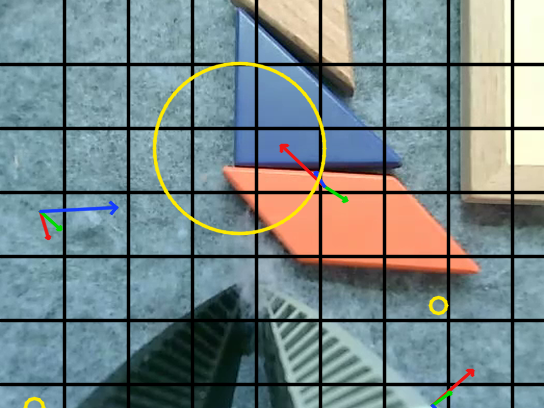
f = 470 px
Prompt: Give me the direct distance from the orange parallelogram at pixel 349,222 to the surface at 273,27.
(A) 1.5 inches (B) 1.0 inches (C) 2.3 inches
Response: C

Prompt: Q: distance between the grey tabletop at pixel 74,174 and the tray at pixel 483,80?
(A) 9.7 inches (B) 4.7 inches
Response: B

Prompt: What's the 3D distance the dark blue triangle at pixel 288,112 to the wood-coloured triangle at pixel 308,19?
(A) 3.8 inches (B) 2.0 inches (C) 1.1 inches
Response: C

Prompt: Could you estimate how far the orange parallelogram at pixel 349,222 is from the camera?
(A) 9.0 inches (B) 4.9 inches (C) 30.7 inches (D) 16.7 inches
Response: B

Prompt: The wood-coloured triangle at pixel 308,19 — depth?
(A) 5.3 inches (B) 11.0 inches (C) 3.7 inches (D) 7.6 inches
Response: A

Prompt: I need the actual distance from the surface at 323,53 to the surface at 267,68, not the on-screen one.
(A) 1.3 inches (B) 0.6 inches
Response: B

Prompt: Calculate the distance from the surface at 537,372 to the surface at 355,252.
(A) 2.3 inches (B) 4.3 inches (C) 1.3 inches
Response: A

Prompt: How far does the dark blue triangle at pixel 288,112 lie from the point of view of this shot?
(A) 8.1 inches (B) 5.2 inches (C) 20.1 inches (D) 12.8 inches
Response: B

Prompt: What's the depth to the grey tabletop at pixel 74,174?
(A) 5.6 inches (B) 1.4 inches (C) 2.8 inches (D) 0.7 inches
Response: A

